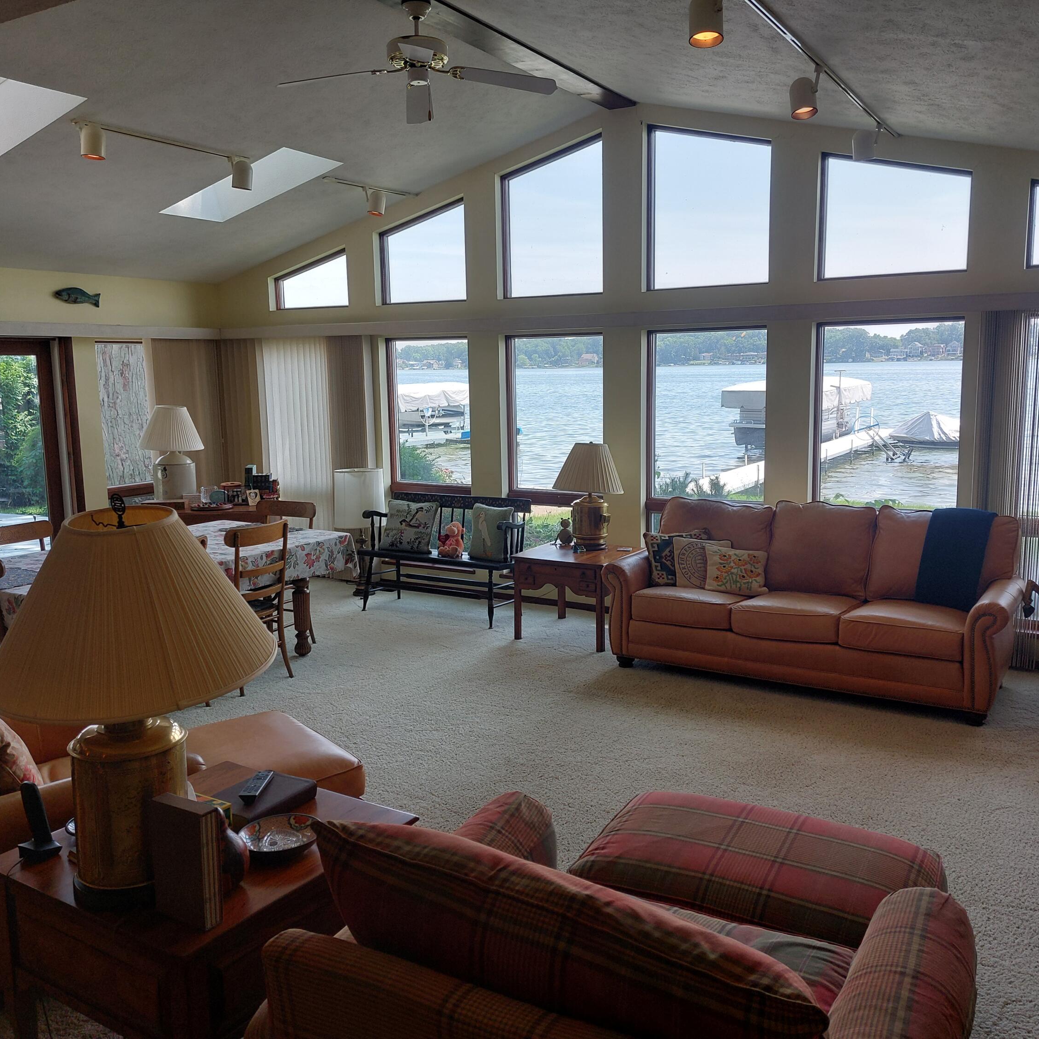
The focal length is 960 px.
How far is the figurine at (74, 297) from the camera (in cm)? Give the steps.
Edge pixels: (53, 293), (100, 299)
True size ≈ 36.3 cm
Size in the image = √((100 - 53)² + (299 - 293)²) = 47 px
Distance from the camera = focal length · true size / size in the image = 960 · 36.3 / 47 = 741.4 cm
